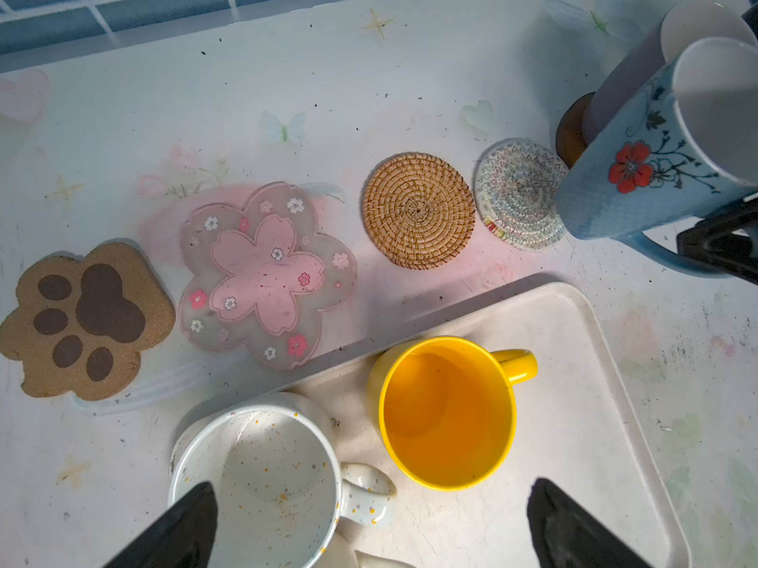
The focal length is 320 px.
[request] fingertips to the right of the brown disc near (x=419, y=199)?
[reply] No
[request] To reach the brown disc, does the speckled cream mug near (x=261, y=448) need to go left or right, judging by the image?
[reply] Right
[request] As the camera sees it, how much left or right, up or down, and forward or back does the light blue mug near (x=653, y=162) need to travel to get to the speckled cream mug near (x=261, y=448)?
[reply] 24.1cm left, 18.1cm down and 8.4cm forward
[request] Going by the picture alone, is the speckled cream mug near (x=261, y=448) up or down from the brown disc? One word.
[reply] Down
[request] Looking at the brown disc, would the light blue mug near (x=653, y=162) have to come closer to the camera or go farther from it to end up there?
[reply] Farther
